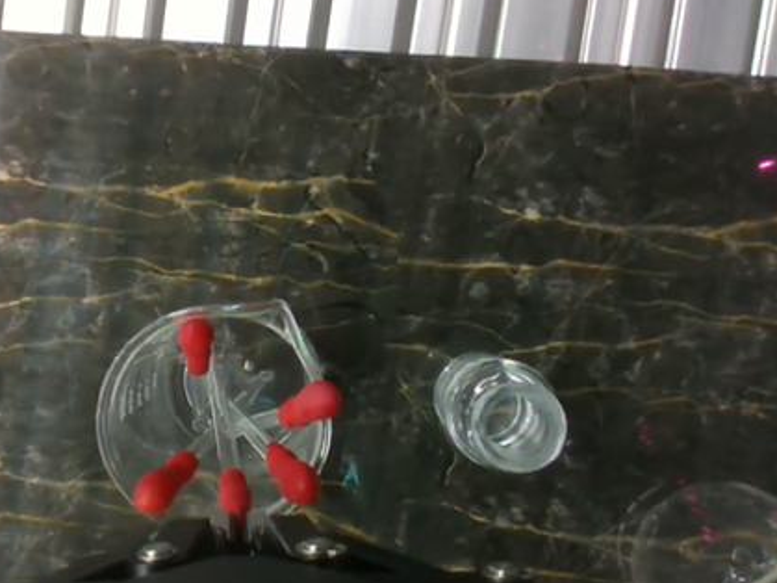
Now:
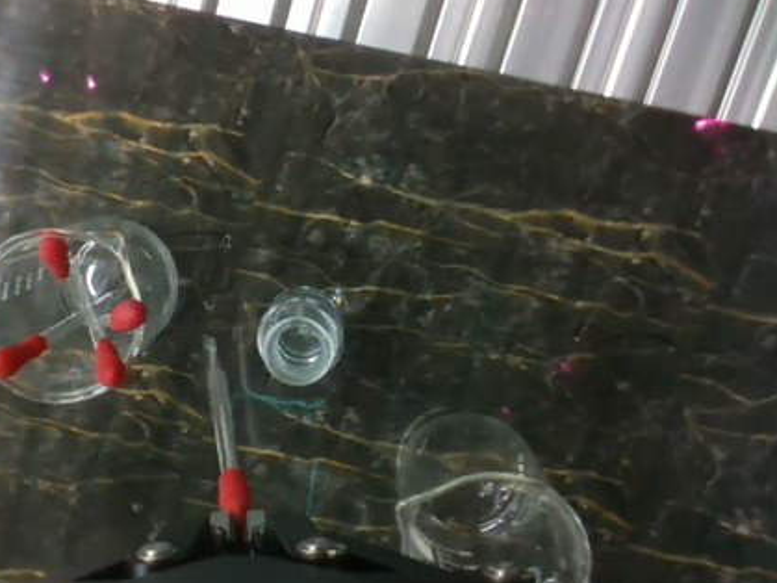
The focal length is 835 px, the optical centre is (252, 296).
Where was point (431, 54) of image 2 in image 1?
[586, 58]
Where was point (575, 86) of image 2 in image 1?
[763, 71]
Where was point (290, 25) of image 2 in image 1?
[415, 47]
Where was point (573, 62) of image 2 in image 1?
[753, 44]
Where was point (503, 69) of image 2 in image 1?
[675, 64]
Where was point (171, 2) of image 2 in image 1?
[272, 43]
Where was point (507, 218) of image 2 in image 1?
[710, 236]
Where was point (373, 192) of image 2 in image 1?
[543, 227]
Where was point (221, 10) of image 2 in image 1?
[332, 42]
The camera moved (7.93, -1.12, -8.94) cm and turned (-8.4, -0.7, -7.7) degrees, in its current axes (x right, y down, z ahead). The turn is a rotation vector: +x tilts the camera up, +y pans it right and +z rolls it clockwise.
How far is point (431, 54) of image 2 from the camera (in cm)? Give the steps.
Match in image 1: (586, 58)
Lens distortion: small
Corrected for the turn = (586, 58) rotated by (8.4, 0.7, 7.7) degrees = (654, -31)
Shift in x = 654 - 431 = 223 px
Pixels from centre = 654 - 252 = 402 px
Depth = (focal length × move right - pixels from centre × move ahead) / shift = (835 × 7.93 - 402 × (-8.94)) / 223 = (6621.55 - (-3593.88)) / 223 = 10215.43 / 223 = 45.8 cm
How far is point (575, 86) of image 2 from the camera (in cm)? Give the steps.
Match in image 1: (763, 71)
Lens distortion: small
Corrected for the turn = (763, 71) rotated by (8.4, 0.7, 7.7) degrees = (837, 8)
Shift in x = 837 - 575 = 262 px
Pixels from centre = 837 - 252 = 585 px
Depth = (focal length × move right - pixels from centre × move ahead) / shift = (835 × 7.93 - 585 × (-8.94)) / 262 = (6621.55 - (-5229.9)) / 262 = 11851.45 / 262 = 45.2 cm
